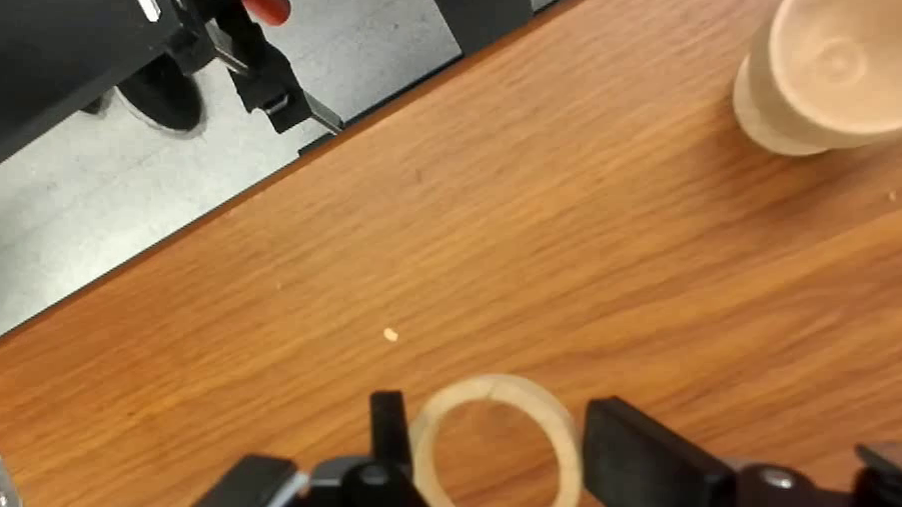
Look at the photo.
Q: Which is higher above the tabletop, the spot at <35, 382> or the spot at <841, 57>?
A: The spot at <841, 57>
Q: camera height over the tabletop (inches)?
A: About 10.2 inches
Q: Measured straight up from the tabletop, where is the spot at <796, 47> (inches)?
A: About 1.7 inches
